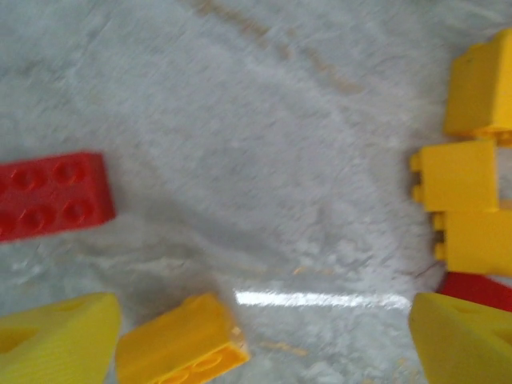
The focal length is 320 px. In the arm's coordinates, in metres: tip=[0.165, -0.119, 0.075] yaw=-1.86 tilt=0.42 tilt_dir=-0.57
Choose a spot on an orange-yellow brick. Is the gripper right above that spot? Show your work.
Orange-yellow brick: pixel (194, 343)
Spot straight below the gripper: (247, 257)
Gap right in the image ≈ -0.024 m
Gap up in the image ≈ -0.029 m
Image right, in the arm's axes = (cos(yaw), sin(yaw)) = (cos(-1.86), sin(-1.86)) = (-0.285, -0.958)
Image up, in the arm's axes = (-sin(yaw), cos(yaw)) = (0.958, -0.285)
Move = gap right * image right + gap up * image up = -0.024 * (-0.285, -0.958) + (-0.029) * (0.958, -0.285) = (-0.021, 0.031) m
Goal = tip + move = (0.165, -0.119) + (-0.021, 0.031) = (0.144, -0.088) m
Length of the move = sqrt((-0.021)^2 + 0.031^2) = 0.037 m
Lined up (within 0.02 m)? 0.037 >= 0.02, so no
